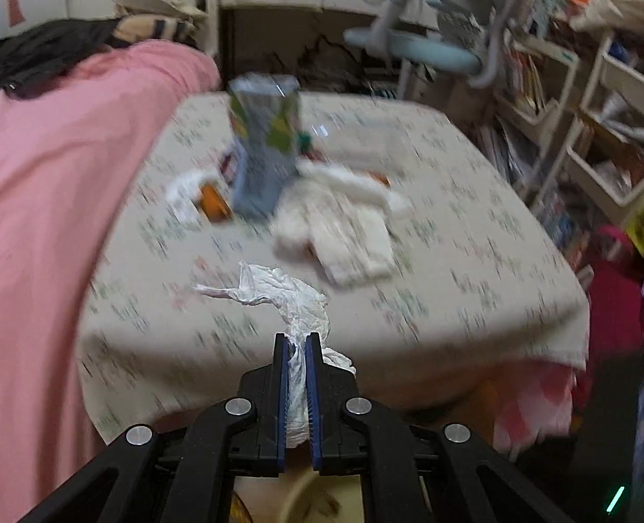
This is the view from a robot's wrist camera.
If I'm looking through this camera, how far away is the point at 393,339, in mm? About 229 mm.
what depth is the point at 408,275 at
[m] About 0.269 m.
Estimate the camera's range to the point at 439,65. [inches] About 27.3 in.
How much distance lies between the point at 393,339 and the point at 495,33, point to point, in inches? About 34.7 in.
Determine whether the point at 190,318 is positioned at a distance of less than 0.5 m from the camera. Yep.
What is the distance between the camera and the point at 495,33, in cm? About 60.6 cm.
